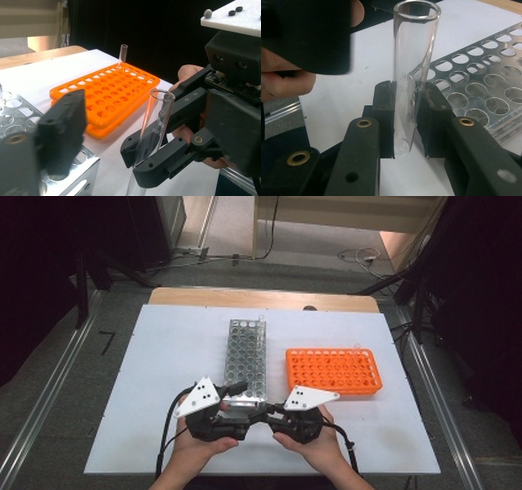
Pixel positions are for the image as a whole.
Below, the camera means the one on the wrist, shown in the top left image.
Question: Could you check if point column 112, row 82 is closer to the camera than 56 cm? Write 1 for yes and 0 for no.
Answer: 1

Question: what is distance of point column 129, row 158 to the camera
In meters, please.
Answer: The camera is 0.128 m from point column 129, row 158.

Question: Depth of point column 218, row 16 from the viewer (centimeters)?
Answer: Roughly 12.4 cm from the viewpoint.

